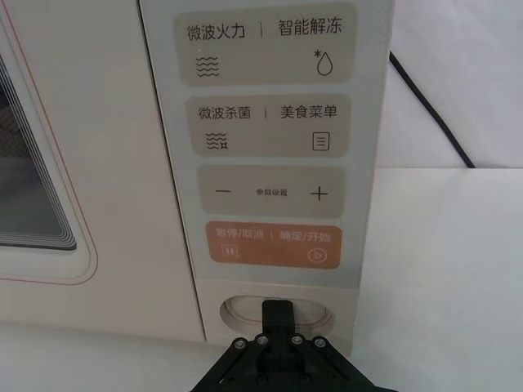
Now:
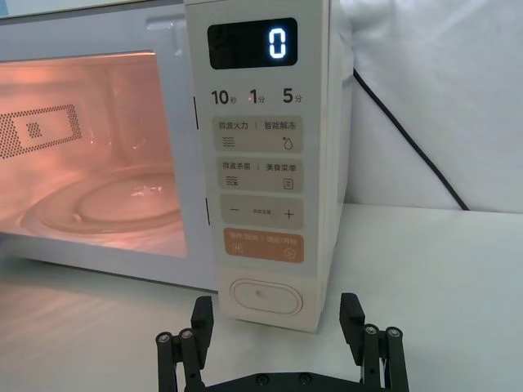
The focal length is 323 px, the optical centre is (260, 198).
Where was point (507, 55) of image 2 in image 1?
out of view
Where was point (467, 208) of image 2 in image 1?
[473, 166]
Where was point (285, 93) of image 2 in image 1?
out of view
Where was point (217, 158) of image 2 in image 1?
[188, 101]
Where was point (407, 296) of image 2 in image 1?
[442, 282]
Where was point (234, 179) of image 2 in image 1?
[222, 138]
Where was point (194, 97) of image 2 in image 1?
out of view
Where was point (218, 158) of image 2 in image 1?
[190, 101]
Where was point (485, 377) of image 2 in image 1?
out of view
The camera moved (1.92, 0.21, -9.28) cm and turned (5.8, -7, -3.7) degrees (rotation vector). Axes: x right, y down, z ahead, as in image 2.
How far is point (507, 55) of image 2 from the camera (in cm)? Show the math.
In image 1: out of view, so can't triangulate
Depth by eye ~ 37.4 cm
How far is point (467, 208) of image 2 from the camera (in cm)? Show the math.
In image 1: (473, 166)
Lens distortion: small
Corrected for the turn = (473, 166) rotated by (-5.8, 7, 3.7) degrees = (535, 214)
Shift in x = 535 - 467 = 68 px
Pixels from centre = 535 - 260 = 275 px
Depth = (focal length * move right - pixels from centre * move ahead) / shift = (323 * 1.92 - 275 * (-9.28)) / 68 = (620.16 - (-2552)) / 68 = 3172.16 / 68 = 46.6 cm
